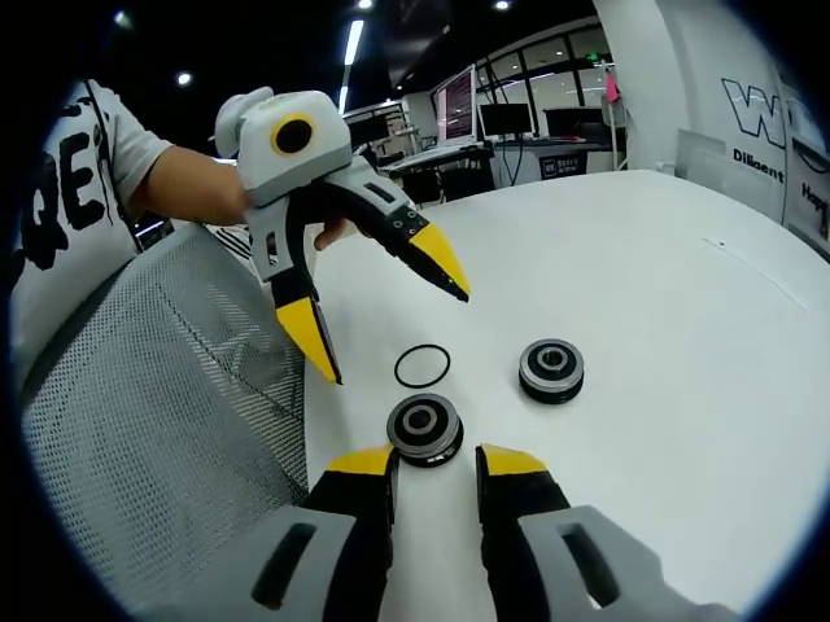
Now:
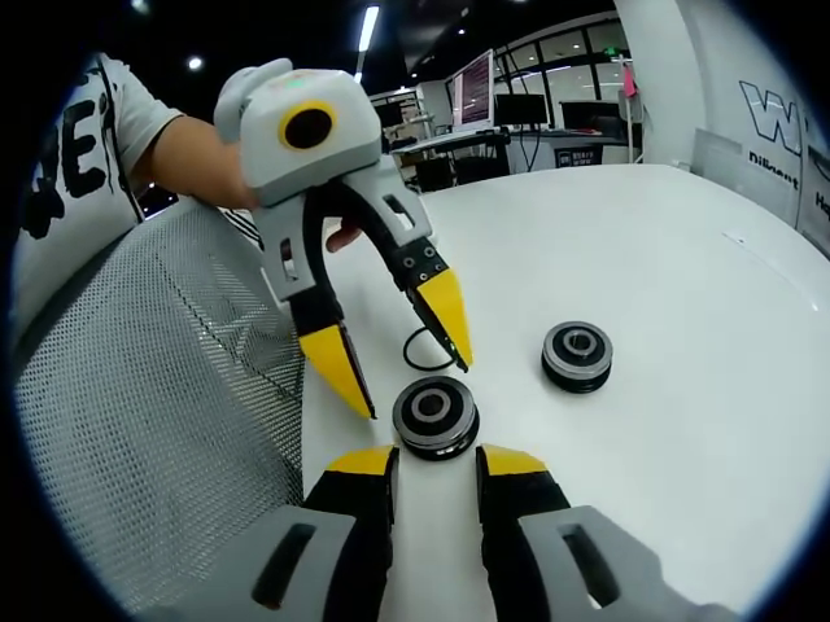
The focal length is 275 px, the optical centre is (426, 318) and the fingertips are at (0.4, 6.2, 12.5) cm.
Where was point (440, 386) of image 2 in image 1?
[427, 403]
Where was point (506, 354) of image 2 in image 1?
[486, 370]
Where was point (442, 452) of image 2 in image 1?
[432, 459]
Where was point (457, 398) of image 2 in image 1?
[442, 412]
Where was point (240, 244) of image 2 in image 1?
[236, 269]
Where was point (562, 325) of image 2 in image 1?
[536, 344]
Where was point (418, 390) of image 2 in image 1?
[408, 406]
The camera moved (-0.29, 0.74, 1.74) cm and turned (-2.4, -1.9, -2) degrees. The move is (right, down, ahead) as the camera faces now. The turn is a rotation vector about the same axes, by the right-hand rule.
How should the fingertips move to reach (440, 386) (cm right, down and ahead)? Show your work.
In image 1: (427, 403)
Lens distortion: small
Corrected for the turn = (427, 403) rotated by (2.4, 1.9, 2) degrees = (433, 391)
Shift in x = 433 - 440 = -7 px, too small to triangulate
Estimated depth ≈ 13.9 cm
Right of the camera = (x - centre x) × depth / focal length = (440 - 426) × 13.9 / 275 = 0.7 cm
Down from the camera = (y - centre y) × depth / focal length = (386 - 318) × 13.9 / 275 = 3.4 cm
From the fingertips = (right, down, depth) - fingertips = (0.7, 3.4, 13.9) - (0.4, 6.2, 12.5) = (0.3, -2.8, 1.4) cm
Between the fingers? no
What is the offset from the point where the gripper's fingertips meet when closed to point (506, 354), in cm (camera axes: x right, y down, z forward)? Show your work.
In image 1: (486, 370)
Lens distortion: too large to triangulate
Estimated depth ≈ 16.8 cm
Right of the camera ≈ 5.0 cm
Down from the camera ≈ 2.3 cm
From the fingertips = (right, down, depth) - fingertips = (5.0, 2.3, 16.8) - (0.4, 6.2, 12.5) = (4.6, -3.9, 4.3) cm
Between the fingers? no
